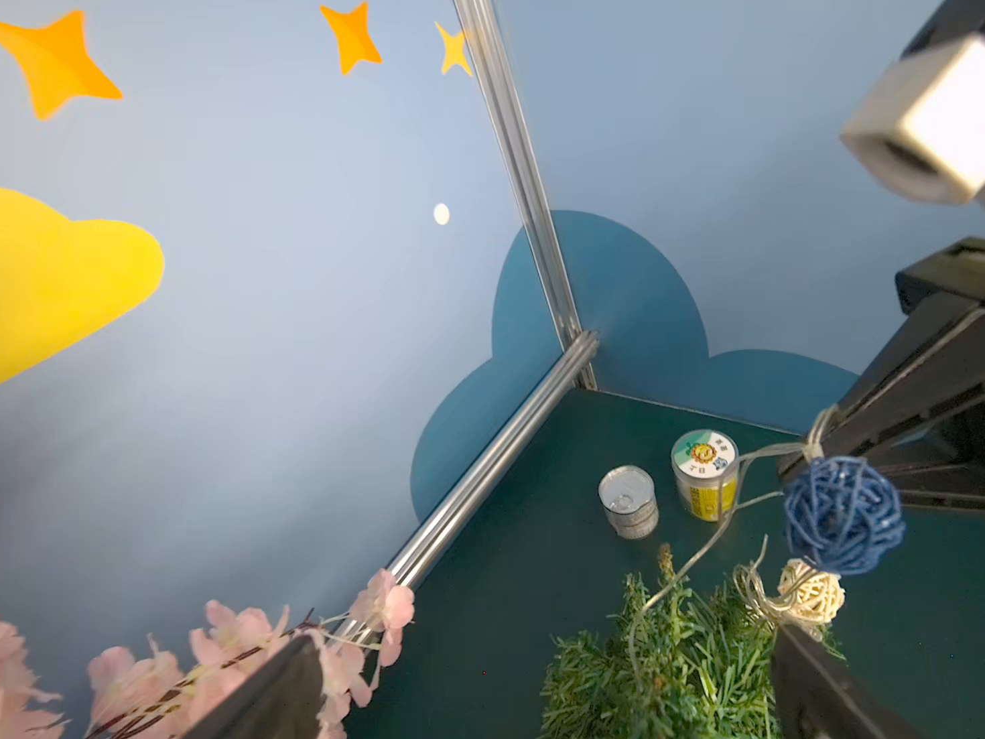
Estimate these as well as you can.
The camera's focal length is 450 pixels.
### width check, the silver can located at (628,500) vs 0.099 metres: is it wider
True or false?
False.

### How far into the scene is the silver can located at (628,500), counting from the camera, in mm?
598 millimetres.

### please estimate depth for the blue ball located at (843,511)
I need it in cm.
13.5 centimetres.

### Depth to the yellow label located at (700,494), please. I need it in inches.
23.1 inches.

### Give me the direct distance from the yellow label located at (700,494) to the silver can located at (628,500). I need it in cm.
9.3 centimetres.

